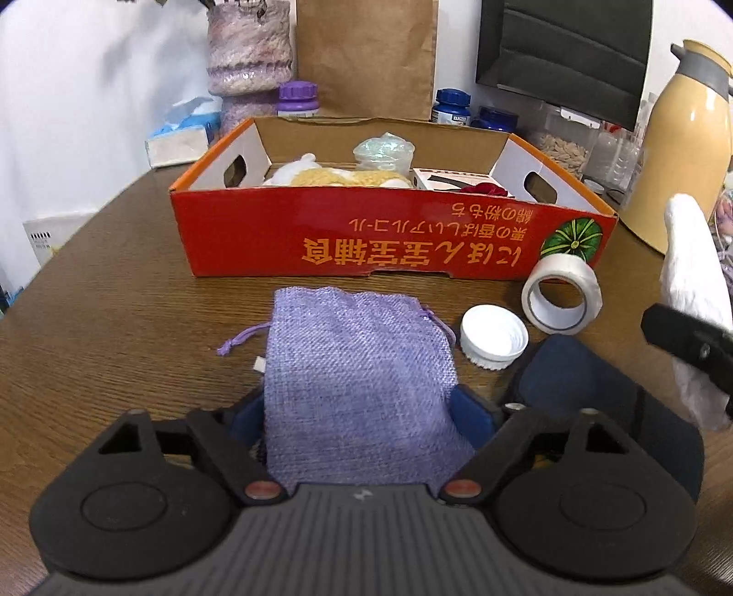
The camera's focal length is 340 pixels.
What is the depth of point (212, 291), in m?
0.223
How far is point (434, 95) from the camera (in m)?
0.482
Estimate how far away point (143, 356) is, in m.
0.177
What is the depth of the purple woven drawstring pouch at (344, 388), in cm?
14.4
